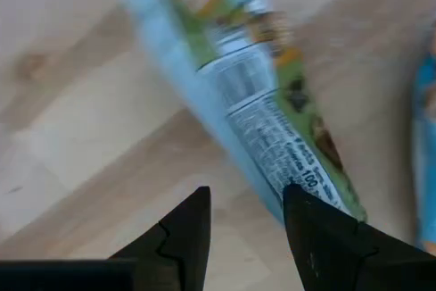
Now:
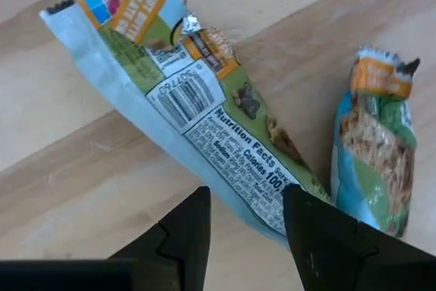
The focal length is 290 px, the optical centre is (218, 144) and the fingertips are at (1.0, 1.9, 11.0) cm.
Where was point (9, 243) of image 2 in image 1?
[99, 245]
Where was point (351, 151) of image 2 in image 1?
out of view
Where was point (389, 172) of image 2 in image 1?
out of view
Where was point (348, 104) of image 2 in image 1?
[429, 73]
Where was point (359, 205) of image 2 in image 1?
out of view
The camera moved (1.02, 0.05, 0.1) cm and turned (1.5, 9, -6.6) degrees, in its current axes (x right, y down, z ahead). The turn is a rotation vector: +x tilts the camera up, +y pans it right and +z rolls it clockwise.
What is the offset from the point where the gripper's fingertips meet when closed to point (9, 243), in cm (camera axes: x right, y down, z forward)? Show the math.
Same point in image 1: (99, 245)
Lens distortion: small, but there's too little parallax to triangulate reliably
Estimated depth ≈ 14.2 cm
Right of the camera ≈ -10.4 cm
Down from the camera ≈ 4.9 cm
Offset = (right, down, depth) − fingertips = (-10.4, 4.9, 14.2) − (1.0, 1.9, 11.0) = (-11.4, 3.0, 3.2) cm
Would closing now pinch that exact spot? no
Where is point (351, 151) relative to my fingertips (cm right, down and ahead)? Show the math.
Same point in image 1: out of view, so can't triangulate
Estimated depth ≈ 11.0 cm
Right of the camera = (x − centre x) × depth / focal length = (351 − 218) × 11.0 / 290 = 5.0 cm
Down from the camera = (y − centre y) × depth / focal length = (151 − 144) × 11.0 / 290 = 0.3 cm
Offset = (right, down, depth) − fingertips = (5.0, 0.3, 11.0) − (1.0, 1.9, 11.0) = (4.0, -1.6, 0.0) cm
Would closing now pinch that exact spot? maybe
